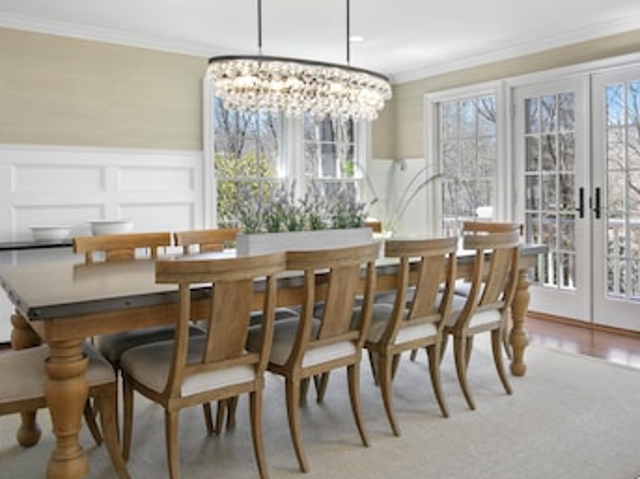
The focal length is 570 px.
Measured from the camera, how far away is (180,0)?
3929 millimetres

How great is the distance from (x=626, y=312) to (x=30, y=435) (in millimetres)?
4251

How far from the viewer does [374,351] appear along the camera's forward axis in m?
2.86

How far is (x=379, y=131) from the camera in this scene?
6527 mm

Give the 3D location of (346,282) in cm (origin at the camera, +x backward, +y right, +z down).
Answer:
(-245, 11, 18)

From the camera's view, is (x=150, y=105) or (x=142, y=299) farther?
(x=150, y=105)

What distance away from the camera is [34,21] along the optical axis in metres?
4.36

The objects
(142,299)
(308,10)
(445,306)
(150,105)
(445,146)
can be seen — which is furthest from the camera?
(445,146)

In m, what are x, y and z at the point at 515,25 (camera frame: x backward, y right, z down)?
(-4.59, 1.65, -1.81)

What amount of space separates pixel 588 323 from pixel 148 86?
14.2 feet

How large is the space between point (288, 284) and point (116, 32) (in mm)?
3362

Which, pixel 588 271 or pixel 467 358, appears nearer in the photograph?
pixel 467 358

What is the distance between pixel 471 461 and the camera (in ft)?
8.25

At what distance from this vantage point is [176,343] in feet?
6.84

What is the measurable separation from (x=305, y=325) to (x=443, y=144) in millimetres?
4249

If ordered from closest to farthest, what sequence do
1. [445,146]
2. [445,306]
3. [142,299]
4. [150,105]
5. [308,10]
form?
1. [142,299]
2. [445,306]
3. [308,10]
4. [150,105]
5. [445,146]

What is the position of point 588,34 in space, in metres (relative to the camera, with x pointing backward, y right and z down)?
(-4.59, 2.26, -1.73)

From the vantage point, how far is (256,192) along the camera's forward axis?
5689 millimetres

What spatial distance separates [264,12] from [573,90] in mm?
2714

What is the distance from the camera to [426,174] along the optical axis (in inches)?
246

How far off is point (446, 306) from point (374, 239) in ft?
2.26

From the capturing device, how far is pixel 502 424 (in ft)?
9.43

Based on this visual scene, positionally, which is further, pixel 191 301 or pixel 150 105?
pixel 150 105
